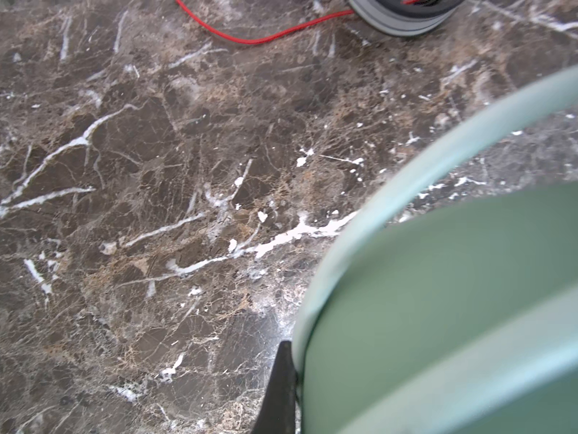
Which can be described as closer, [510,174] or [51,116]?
[510,174]

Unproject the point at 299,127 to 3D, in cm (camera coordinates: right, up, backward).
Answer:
(1.1, 8.3, -24.0)

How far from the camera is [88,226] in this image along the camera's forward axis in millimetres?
246

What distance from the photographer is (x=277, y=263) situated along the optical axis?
0.236 metres

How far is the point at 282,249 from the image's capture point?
9.30 inches

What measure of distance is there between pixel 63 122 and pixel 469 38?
41.4 cm

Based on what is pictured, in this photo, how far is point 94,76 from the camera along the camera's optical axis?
0.252 meters

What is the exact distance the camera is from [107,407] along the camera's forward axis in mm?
238

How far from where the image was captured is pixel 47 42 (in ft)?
0.840

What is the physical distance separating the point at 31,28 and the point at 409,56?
1.248 ft

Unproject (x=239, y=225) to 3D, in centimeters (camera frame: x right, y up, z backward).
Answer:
(-4.8, -0.8, -23.9)

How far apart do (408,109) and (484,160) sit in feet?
0.292

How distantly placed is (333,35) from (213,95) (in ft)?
0.436

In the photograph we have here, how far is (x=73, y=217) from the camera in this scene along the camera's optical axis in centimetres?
24.7

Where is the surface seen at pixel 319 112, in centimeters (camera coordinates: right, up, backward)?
(3.0, 9.7, -24.0)

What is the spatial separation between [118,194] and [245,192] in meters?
0.124

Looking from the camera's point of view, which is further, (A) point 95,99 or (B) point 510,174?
(A) point 95,99

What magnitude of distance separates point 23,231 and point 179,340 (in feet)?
0.595

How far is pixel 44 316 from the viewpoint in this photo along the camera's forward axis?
0.245m

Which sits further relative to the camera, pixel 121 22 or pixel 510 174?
pixel 121 22

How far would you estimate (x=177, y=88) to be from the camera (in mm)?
248
